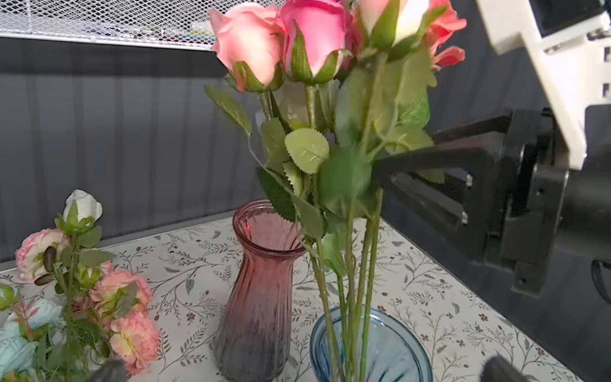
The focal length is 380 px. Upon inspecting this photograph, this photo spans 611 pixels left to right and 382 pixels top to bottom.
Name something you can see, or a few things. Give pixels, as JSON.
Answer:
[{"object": "empty red-to-grey glass vase", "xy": [259, 293]}]

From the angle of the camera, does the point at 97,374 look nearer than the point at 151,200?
Yes

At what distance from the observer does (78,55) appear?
1.771 ft

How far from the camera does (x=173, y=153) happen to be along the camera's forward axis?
710 mm

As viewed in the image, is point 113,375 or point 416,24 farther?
point 416,24

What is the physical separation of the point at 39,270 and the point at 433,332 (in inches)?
24.71

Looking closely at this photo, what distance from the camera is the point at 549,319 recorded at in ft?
2.408

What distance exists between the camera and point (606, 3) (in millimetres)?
168

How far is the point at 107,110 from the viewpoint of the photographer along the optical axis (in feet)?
1.973

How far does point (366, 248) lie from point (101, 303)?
0.402 m

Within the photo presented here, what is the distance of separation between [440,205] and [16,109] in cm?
58.1

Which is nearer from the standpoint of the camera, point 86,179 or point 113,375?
point 113,375

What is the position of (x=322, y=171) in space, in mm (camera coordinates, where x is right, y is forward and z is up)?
(11, 262, 14)

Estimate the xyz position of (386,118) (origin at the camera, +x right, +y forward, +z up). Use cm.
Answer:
(5.3, 25.0, 4.6)

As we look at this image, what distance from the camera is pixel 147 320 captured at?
0.506 metres

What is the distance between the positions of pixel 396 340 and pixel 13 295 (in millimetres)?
458

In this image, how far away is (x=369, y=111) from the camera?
9.70 inches

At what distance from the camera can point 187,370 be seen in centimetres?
52.2
